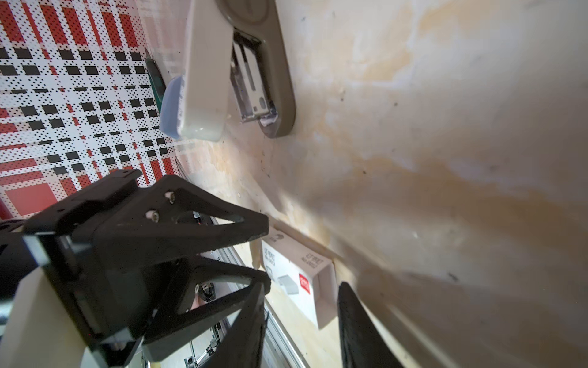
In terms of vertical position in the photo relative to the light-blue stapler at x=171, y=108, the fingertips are further down.
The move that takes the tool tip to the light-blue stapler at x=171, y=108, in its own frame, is 12.4 centimetres left, 5.5 centimetres up and 15.5 centimetres forward.
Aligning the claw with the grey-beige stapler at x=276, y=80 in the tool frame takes 0.8 centimetres left and 8.3 centimetres up.
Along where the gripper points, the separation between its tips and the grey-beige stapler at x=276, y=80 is 4.1 centimetres.
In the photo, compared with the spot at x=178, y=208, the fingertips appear lower.
